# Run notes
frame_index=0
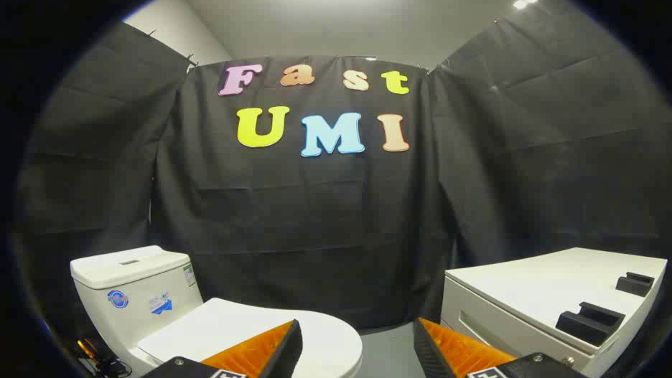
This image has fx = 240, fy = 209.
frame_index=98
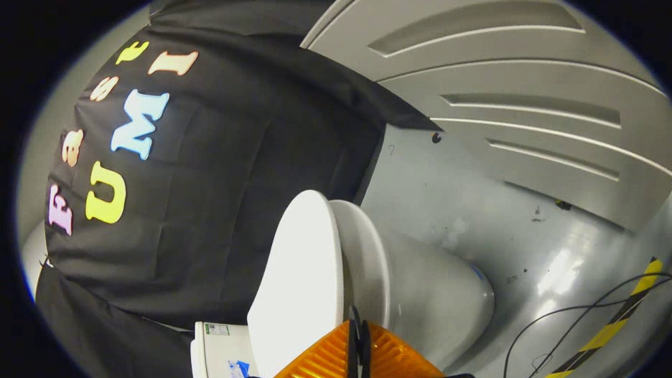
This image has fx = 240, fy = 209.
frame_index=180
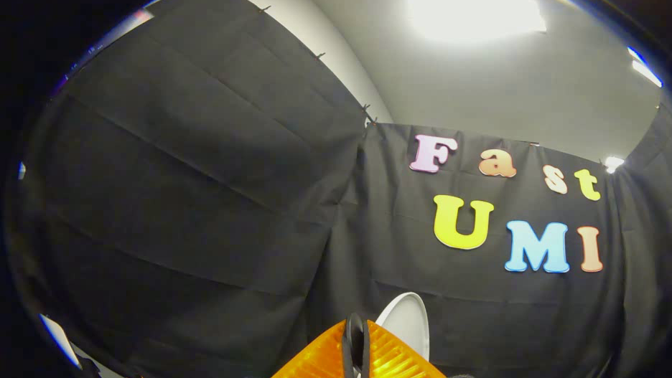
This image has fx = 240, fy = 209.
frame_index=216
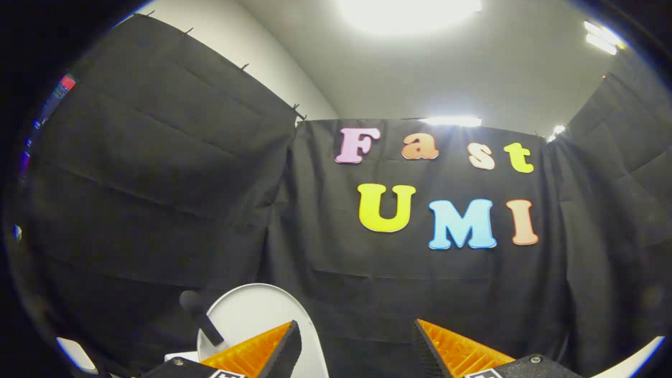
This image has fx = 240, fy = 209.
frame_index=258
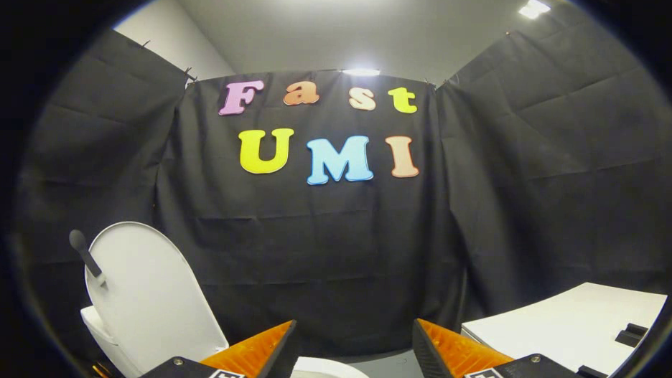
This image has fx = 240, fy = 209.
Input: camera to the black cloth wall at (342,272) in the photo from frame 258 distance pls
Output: around 107.2 centimeters
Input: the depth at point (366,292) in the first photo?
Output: around 109.8 centimeters
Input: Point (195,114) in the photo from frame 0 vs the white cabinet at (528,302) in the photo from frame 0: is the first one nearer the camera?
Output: no
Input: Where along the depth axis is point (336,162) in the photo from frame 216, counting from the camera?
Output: around 141.3 centimeters
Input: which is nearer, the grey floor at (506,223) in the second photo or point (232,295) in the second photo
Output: the grey floor at (506,223) in the second photo
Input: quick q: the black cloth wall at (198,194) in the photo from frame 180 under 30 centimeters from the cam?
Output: no
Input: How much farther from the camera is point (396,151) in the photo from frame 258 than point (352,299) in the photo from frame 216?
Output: 29.2 centimeters
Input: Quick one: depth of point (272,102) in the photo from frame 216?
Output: around 146.2 centimeters
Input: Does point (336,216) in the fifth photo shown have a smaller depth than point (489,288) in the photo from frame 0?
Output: no
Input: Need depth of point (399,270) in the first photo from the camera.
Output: around 114.1 centimeters
